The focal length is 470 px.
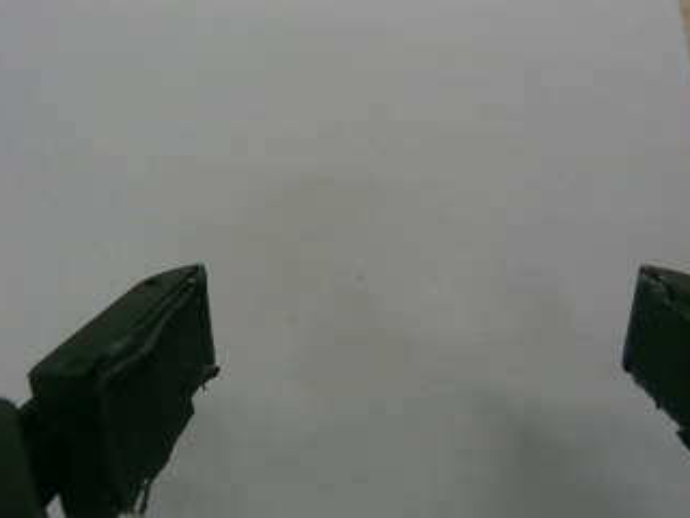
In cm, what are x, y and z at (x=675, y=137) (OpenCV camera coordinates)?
(13.0, -4.8, 17.5)

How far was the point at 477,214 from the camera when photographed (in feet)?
0.517

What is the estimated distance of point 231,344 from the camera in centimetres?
13.6

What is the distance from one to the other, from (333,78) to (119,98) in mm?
86

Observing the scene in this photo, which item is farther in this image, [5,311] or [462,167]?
[462,167]

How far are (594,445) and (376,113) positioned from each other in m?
0.136

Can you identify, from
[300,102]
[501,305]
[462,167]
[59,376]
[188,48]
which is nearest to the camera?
[59,376]

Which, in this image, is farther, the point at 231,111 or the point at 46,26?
the point at 46,26

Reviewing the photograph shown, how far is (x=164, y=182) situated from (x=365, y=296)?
0.083 meters

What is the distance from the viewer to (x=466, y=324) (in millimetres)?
137

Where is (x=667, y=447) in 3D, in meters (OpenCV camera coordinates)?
(0.085, 0.050, 0.117)

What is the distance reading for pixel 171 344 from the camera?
7.8 centimetres

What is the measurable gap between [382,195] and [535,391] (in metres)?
0.080

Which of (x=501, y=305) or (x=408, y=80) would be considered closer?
(x=501, y=305)

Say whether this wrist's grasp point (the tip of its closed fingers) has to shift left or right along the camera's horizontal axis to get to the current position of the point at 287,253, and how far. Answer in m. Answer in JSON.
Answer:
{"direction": "left", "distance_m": 0.034}

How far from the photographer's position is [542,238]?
0.152 meters

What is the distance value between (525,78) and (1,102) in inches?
8.37

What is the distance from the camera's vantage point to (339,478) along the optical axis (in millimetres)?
117

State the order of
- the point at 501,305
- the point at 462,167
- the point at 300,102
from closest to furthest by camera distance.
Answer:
the point at 501,305 < the point at 462,167 < the point at 300,102

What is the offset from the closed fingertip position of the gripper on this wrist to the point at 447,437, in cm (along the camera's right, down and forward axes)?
(1.0, 4.0, 0.9)

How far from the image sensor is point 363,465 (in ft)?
0.387

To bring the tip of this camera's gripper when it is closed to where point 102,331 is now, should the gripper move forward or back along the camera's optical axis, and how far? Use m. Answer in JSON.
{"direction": "back", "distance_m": 0.041}

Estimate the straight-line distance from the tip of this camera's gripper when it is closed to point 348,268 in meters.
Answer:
0.040

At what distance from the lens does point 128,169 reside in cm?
17.3

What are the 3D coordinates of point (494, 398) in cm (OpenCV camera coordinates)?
(4.1, 3.8, 12.5)

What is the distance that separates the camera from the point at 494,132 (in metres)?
0.178

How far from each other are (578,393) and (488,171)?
0.082 m
